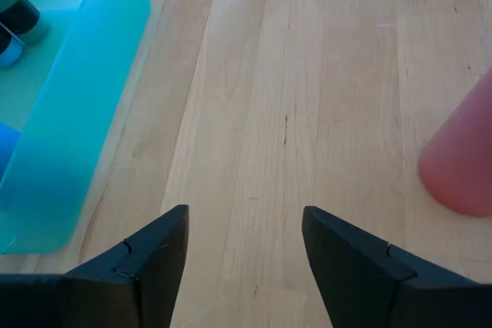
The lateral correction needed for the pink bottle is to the right.
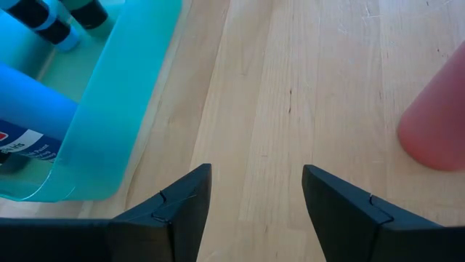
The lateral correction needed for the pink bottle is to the right.
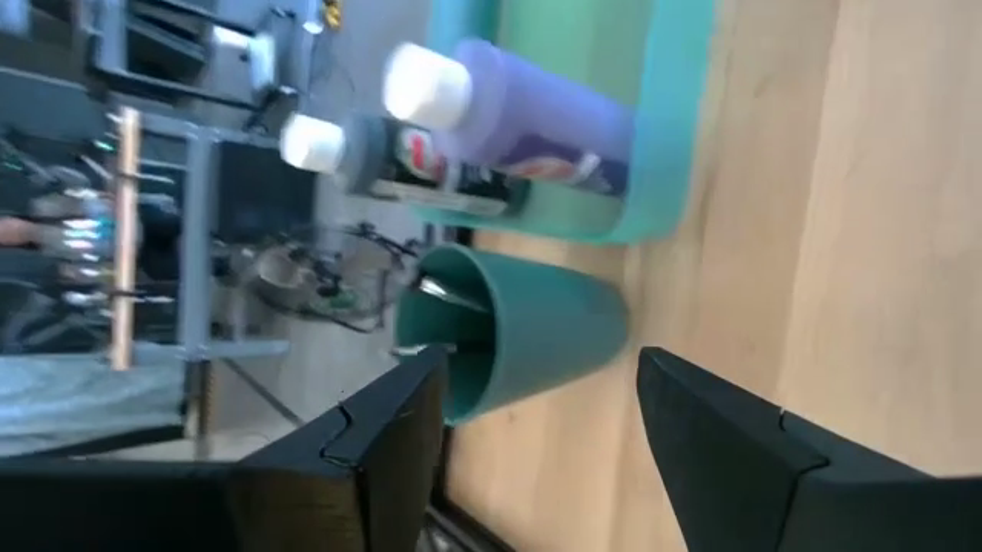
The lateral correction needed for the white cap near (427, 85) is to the left.
